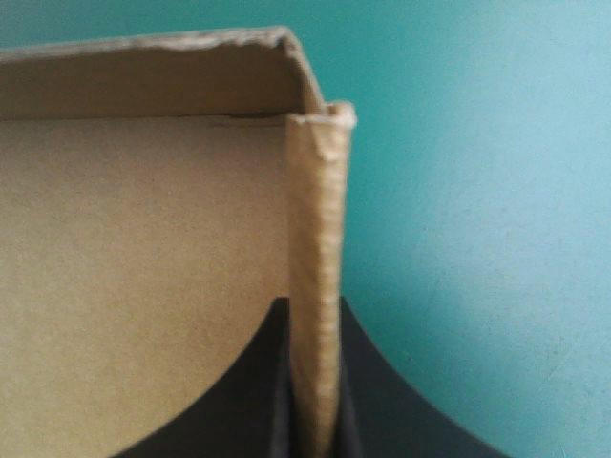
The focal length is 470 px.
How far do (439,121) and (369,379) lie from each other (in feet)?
1.03

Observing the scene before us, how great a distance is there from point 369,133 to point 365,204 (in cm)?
6.1

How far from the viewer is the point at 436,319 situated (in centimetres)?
32.4

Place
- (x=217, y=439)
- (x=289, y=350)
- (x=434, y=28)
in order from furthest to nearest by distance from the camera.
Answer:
(x=434, y=28), (x=289, y=350), (x=217, y=439)

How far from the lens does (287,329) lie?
99 millimetres

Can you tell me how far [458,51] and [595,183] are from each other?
0.469ft

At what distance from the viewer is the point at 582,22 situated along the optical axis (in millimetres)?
348

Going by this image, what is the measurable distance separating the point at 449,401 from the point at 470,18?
0.29 metres

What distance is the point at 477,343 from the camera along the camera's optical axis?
0.31 metres

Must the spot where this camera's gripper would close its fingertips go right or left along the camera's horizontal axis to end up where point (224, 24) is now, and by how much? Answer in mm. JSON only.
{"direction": "left", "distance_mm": 81}

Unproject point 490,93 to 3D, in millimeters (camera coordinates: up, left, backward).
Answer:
(85, -139, -357)

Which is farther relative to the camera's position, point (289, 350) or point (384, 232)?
point (384, 232)

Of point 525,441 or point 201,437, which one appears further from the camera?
point 525,441

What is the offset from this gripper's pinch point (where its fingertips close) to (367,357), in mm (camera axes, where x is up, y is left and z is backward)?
(4, -10, 33)

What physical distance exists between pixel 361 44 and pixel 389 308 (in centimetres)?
22.6

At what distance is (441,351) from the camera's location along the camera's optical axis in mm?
317

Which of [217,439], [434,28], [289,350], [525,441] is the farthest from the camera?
[434,28]

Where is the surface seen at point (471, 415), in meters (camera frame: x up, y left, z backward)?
(-0.132, -0.105, -0.300)

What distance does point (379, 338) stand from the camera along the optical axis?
1.094ft

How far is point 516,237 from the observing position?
12.65 inches

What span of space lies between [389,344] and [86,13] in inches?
19.63

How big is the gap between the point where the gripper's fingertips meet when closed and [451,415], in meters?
0.23

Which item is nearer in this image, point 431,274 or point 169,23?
point 431,274

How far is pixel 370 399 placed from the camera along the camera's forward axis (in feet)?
0.25

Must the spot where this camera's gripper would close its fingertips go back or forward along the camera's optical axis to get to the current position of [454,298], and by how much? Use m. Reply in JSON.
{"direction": "forward", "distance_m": 0.202}

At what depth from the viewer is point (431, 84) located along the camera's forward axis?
1.235 ft

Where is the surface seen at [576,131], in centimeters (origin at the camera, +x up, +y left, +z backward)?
(5.2, -18.7, -32.8)
